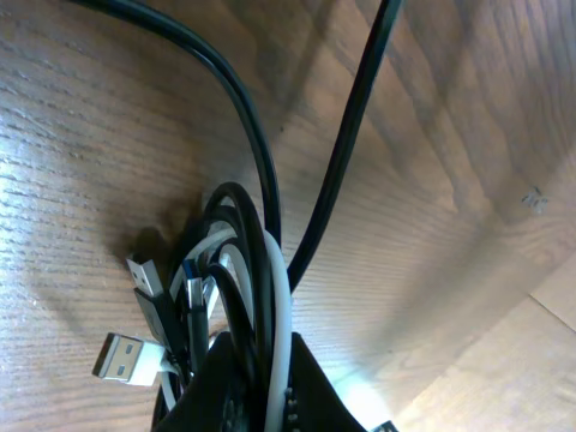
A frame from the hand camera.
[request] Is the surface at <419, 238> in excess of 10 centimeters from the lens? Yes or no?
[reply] Yes.
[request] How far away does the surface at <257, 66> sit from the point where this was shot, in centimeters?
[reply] 10.7 centimeters.
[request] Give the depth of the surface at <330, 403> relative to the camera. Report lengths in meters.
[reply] 0.061 meters.
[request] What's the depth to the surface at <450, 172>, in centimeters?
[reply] 22.3 centimeters.
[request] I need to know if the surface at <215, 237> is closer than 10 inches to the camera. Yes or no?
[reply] Yes.
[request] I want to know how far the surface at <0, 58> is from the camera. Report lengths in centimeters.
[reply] 7.2 centimeters.
